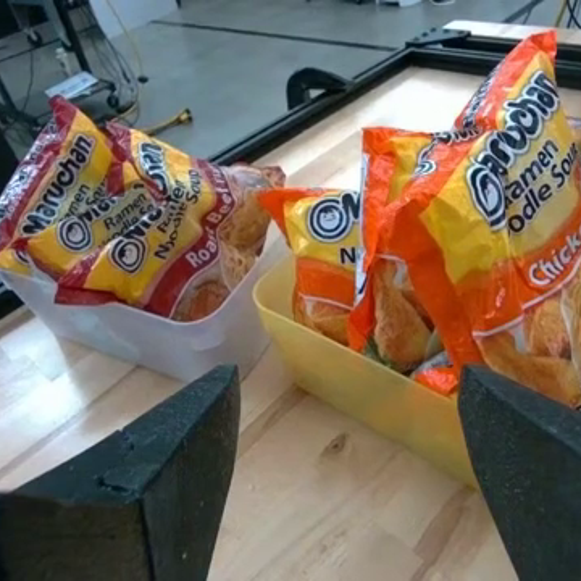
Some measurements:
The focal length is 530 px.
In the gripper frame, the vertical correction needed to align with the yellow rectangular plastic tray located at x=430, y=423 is 7.6 centimetres down.
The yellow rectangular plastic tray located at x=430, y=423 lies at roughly 23.0 centimetres from the camera.
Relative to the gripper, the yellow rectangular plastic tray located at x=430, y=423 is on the right.
